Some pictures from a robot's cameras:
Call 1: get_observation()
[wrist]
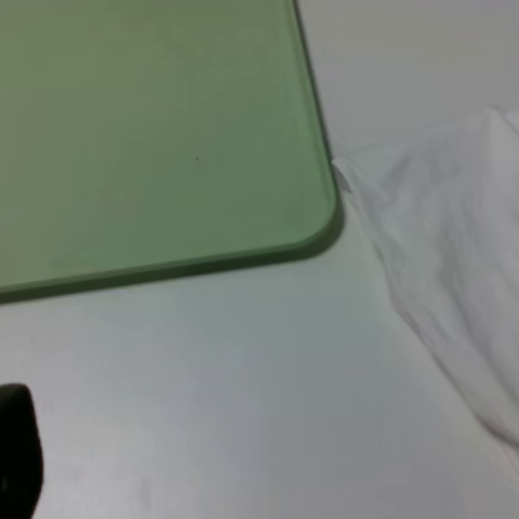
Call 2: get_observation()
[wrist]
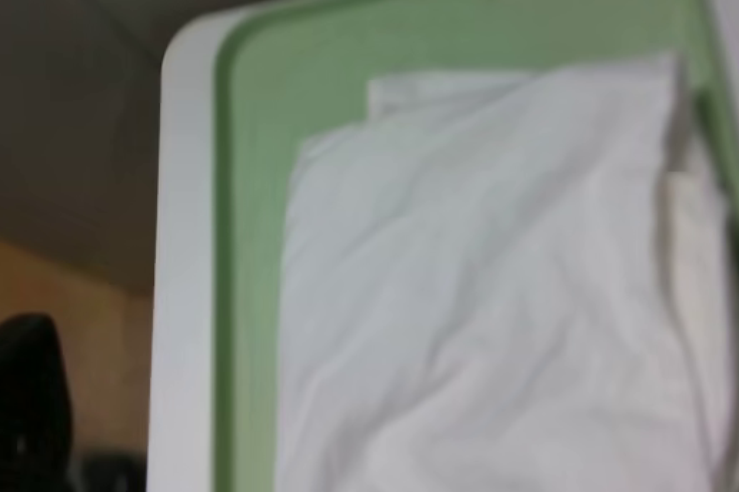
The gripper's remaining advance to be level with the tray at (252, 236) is 28.8 cm.
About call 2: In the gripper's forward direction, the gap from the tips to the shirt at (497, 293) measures 23.4 cm.
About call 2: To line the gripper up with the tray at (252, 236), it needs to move 7.3 cm left.
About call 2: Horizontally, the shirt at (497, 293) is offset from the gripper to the right.
